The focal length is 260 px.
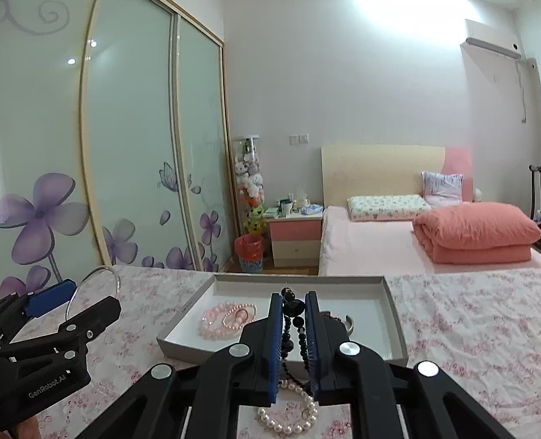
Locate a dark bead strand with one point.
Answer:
(294, 308)

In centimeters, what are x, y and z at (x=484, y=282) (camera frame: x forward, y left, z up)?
(36.3, -42.5, -11.9)

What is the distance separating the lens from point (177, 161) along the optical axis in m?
1.630

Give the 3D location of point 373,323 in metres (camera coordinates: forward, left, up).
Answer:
(0.334, -0.151, -0.154)

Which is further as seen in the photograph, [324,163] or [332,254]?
[324,163]

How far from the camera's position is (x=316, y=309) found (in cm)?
10.0

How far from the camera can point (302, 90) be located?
2.139 meters

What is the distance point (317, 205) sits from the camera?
2.260 meters

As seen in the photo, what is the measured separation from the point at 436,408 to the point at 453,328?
339 mm

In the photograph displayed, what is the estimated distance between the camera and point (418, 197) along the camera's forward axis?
191.9 cm

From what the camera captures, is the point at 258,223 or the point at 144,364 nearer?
the point at 144,364

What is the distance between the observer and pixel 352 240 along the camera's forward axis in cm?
149.0

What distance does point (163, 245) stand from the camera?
1.484m

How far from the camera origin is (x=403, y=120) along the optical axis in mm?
1979

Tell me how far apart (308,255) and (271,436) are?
6.480ft

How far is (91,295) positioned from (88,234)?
0.532 metres

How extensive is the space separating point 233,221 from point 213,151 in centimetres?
73.1

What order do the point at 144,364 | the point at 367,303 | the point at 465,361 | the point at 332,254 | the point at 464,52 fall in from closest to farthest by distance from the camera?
1. the point at 465,361
2. the point at 144,364
3. the point at 367,303
4. the point at 332,254
5. the point at 464,52
